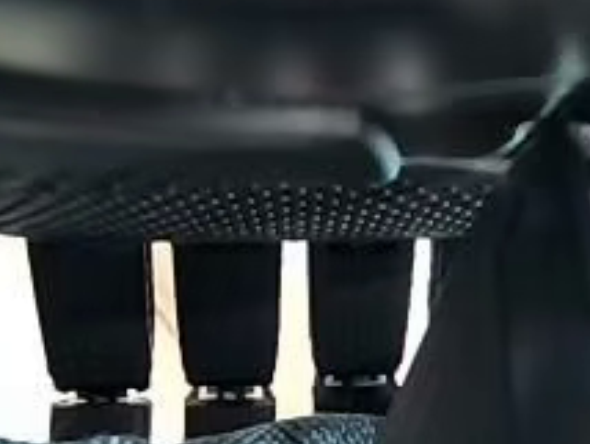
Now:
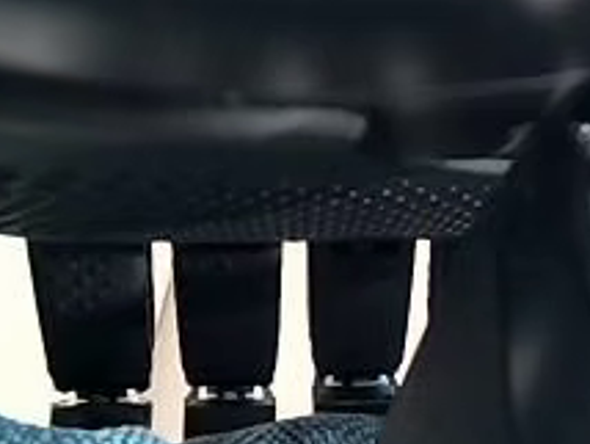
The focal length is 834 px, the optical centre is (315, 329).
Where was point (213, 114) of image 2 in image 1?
on the gripper
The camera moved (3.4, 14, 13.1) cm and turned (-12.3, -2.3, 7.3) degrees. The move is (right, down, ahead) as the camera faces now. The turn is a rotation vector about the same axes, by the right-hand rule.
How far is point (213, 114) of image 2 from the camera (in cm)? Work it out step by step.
Match in image 1: it moves with the camera, so can't triangulate
Depth by eye: about 6.2 cm
